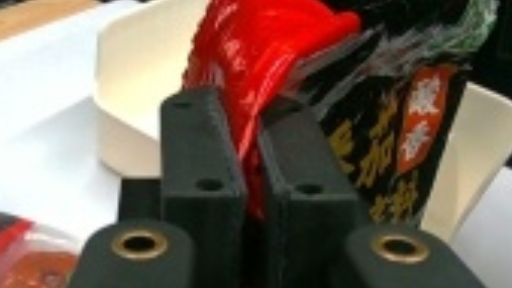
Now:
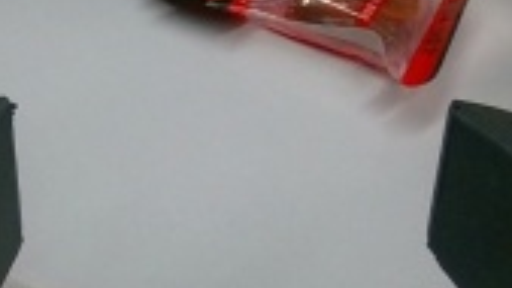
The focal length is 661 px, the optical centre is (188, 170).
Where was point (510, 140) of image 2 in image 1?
on the gripper
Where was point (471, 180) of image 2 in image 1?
on the gripper
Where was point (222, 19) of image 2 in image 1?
out of view
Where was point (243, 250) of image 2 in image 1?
out of view
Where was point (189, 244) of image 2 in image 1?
out of view
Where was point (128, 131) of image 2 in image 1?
out of view
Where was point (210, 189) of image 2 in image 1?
out of view
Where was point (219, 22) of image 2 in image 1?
out of view
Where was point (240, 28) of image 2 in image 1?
out of view
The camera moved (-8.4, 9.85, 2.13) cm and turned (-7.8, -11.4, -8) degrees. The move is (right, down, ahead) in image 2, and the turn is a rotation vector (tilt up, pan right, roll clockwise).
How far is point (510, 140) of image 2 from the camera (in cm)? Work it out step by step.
In image 1: it moves with the camera, so can't triangulate
Depth ~ 9.2 cm
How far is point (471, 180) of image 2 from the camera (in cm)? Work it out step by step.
In image 1: it moves with the camera, so can't triangulate
Depth ~ 9.7 cm
